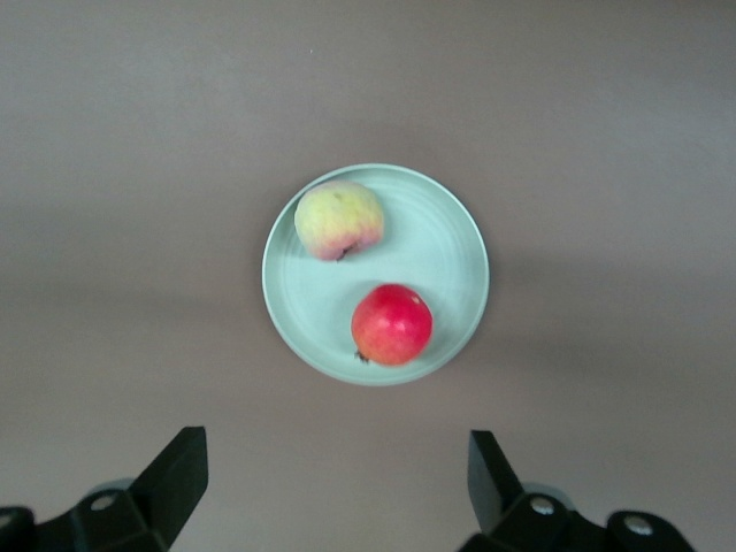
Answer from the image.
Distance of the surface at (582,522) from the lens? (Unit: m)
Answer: approximately 0.105 m
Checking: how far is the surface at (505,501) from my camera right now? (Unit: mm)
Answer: approximately 112 mm
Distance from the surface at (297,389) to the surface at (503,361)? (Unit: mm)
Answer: approximately 232 mm
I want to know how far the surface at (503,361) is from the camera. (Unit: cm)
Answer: approximately 48.7 cm
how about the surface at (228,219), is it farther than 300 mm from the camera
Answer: yes
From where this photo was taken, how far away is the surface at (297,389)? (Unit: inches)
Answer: approximately 19.9 in
